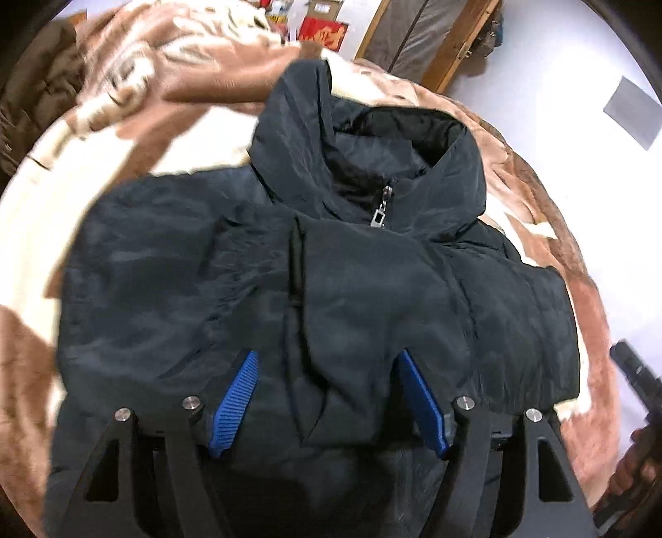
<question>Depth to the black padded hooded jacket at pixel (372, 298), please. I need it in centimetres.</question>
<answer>It's roughly 12.3 centimetres from the lens.</answer>
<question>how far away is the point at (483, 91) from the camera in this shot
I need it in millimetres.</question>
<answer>Roughly 1403 millimetres from the viewpoint.</answer>
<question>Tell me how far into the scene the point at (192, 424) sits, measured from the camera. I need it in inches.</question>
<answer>Estimated at 2.4 inches.</answer>
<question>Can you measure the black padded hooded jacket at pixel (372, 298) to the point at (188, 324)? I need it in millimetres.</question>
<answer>~94 millimetres</answer>
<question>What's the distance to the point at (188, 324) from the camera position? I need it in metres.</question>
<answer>0.116 metres, roughly.</answer>
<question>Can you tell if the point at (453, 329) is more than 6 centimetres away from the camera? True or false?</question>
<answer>True</answer>
